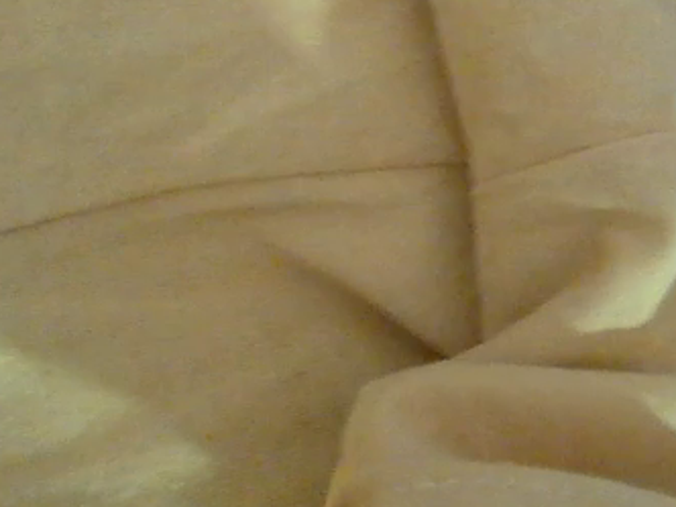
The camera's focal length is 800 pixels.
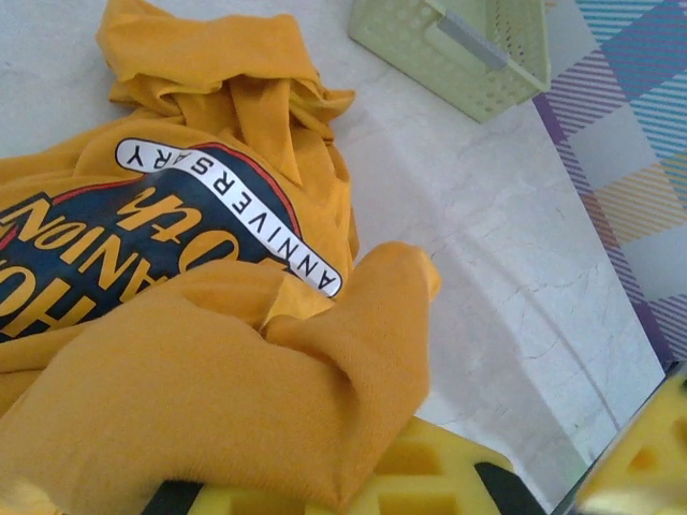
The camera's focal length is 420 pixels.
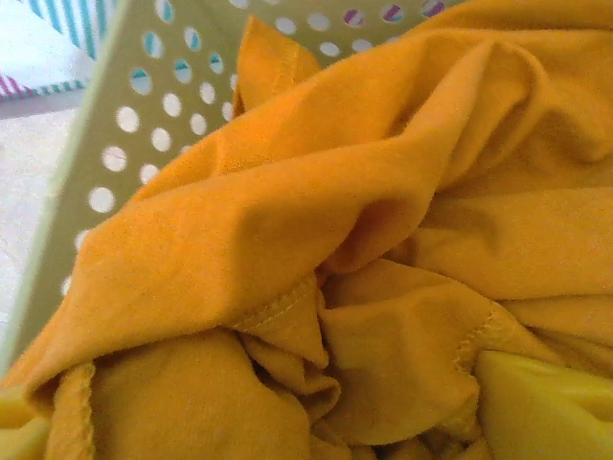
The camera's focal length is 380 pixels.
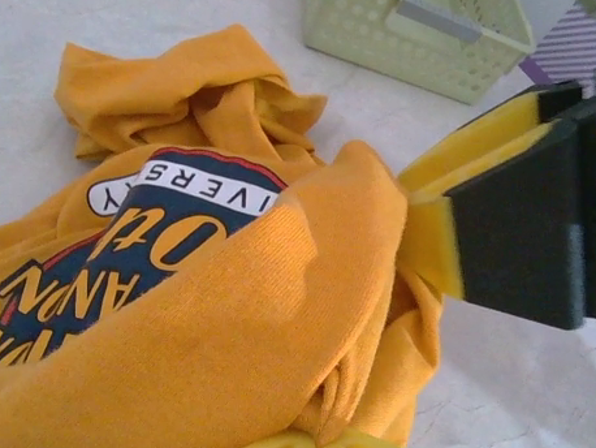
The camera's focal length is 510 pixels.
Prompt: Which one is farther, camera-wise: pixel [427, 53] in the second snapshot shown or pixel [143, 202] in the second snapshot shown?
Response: pixel [427, 53] in the second snapshot shown

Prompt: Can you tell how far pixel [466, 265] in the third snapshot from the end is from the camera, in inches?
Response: about 15.8 inches

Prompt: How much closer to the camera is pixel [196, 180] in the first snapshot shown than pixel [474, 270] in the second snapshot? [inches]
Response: 11.3 inches

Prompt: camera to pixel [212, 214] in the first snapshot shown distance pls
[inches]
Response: about 4.7 inches

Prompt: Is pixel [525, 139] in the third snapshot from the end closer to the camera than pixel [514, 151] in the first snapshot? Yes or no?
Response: no

